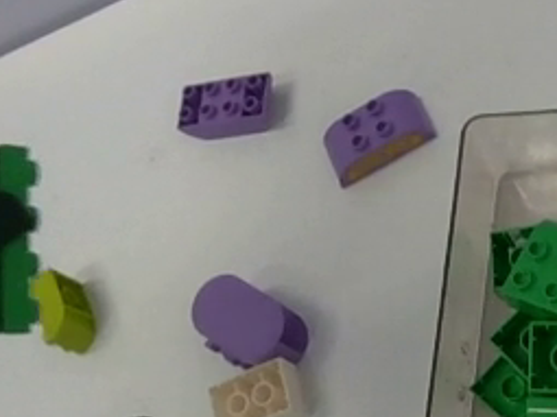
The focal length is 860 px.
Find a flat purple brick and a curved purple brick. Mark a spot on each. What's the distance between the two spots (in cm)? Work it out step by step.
Flat purple brick: at (226, 103), depth ≈ 53.3 cm
Curved purple brick: at (381, 136), depth ≈ 48.5 cm
Offset in the image plane ≈ 10.2 cm
Depth offset = 53.3 - 48.5 = 4.8 cm
Distance = √(offset in the image plane² + depth offset²) = √(10.2² + 4.8²) = 11.3 cm
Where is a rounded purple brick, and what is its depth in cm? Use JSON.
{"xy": [250, 315], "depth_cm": 47.2}
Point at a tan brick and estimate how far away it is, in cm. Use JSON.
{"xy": [256, 398], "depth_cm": 46.7}
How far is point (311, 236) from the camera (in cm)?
50.8
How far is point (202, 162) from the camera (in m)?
0.556
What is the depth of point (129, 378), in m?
0.527
